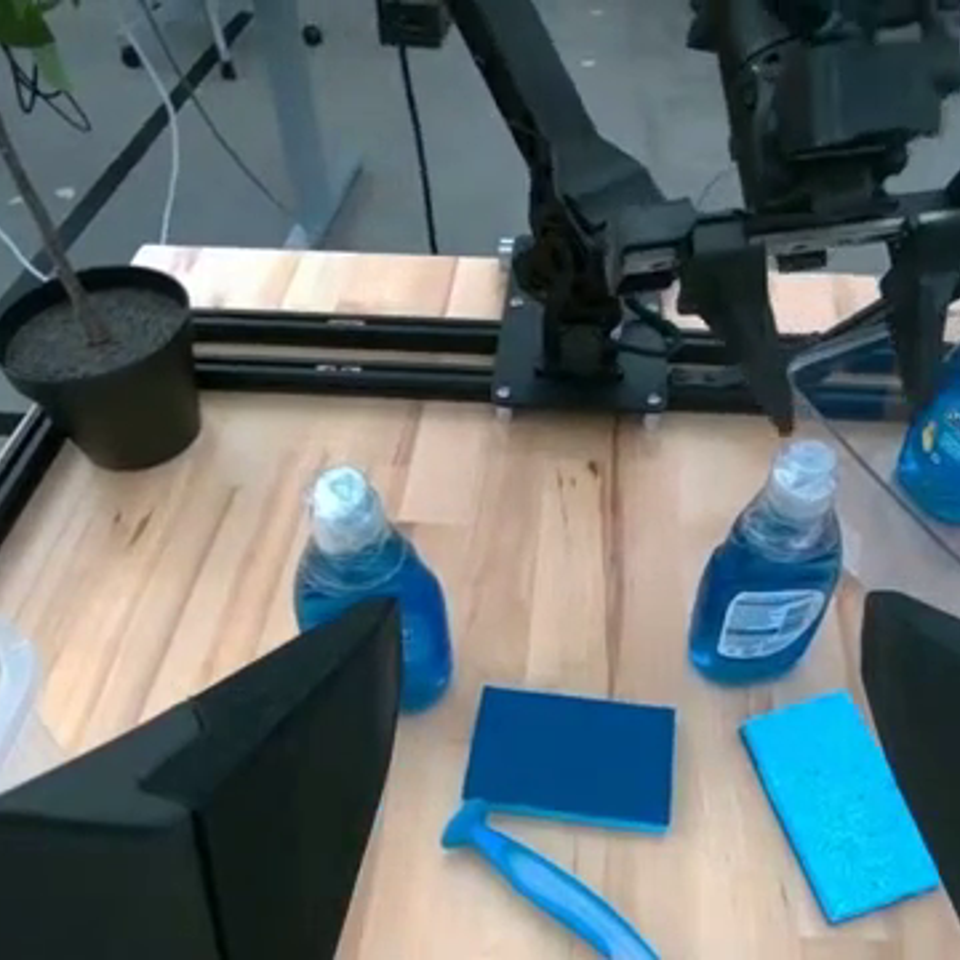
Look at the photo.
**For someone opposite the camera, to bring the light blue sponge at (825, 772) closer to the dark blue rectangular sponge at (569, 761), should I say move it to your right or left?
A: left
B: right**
B

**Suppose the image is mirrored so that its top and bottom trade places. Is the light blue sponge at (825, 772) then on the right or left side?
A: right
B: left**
A

